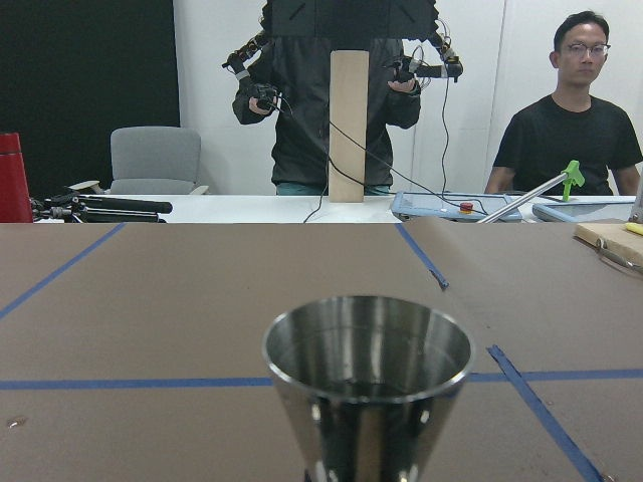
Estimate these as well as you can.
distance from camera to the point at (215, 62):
2339 mm
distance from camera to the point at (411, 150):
2589 mm
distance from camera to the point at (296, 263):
533 mm
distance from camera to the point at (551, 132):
1789 mm
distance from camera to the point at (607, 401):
299 mm
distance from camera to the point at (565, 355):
351 mm
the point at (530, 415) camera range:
285 mm
